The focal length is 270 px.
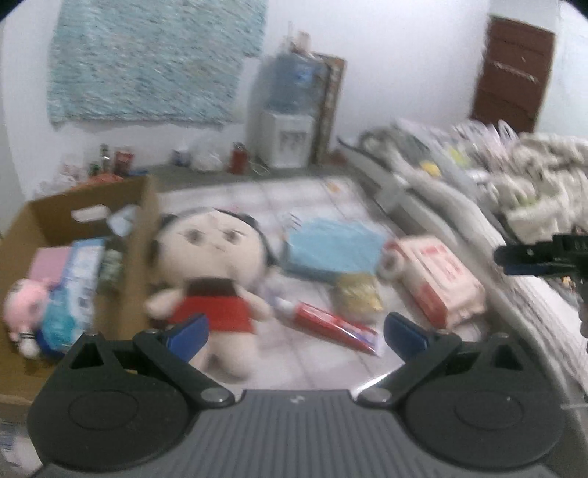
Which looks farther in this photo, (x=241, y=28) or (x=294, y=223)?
(x=241, y=28)

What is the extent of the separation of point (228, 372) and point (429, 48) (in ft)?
8.833

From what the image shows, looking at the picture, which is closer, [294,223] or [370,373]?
[370,373]

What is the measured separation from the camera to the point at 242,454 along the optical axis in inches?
1.58

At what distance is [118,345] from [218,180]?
1618 mm

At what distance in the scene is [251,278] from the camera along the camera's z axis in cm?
32.6

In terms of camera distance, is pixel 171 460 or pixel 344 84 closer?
pixel 171 460

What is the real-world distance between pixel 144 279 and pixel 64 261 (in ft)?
0.766

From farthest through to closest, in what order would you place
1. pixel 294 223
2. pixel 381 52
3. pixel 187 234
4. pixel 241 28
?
pixel 381 52 > pixel 241 28 > pixel 294 223 > pixel 187 234

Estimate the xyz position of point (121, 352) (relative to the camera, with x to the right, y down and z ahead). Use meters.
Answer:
(-0.060, 0.035, 0.075)

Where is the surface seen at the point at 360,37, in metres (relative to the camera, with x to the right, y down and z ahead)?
(0.457, -1.543, 1.525)

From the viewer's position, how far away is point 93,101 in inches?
45.79

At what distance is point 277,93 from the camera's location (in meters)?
1.573

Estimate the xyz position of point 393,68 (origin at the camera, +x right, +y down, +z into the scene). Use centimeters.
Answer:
(76.5, -145.5, 176.1)

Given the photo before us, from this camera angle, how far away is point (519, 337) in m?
0.322

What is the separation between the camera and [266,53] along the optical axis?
1452 millimetres

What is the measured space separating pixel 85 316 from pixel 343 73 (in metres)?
1.970

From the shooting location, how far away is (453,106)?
2.229 metres

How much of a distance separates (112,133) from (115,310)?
5.430 ft

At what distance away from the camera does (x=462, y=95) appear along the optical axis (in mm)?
2176

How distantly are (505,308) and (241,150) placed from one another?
63.25 inches

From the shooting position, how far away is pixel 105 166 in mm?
1376

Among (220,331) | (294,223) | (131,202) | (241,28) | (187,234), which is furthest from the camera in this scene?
(241,28)
